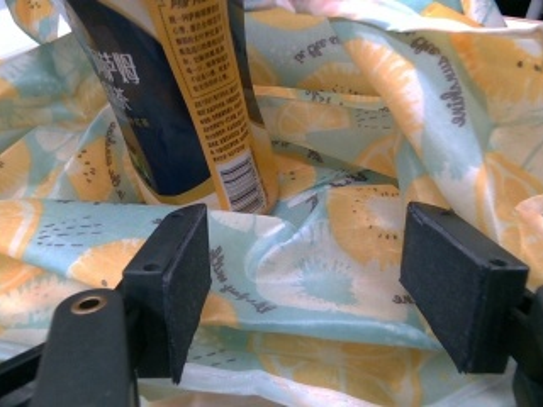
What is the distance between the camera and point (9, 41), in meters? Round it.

0.39

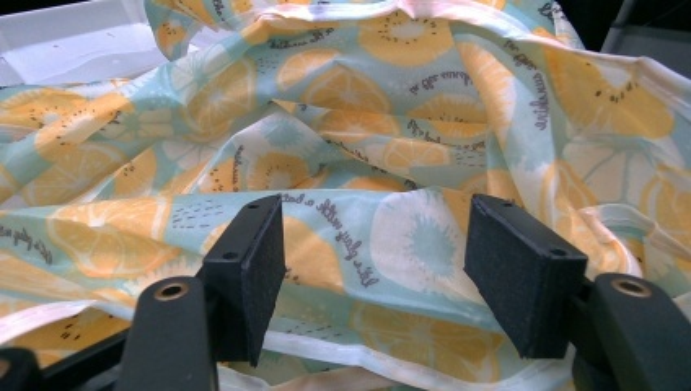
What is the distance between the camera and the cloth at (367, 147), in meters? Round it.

0.18

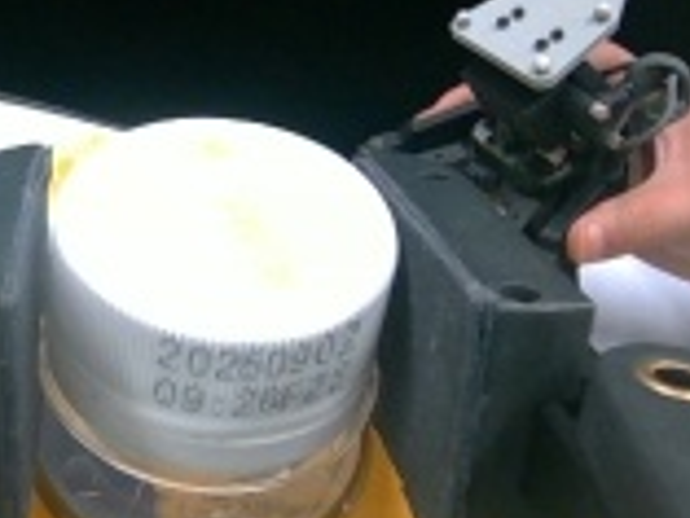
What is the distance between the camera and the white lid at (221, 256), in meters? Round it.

0.09

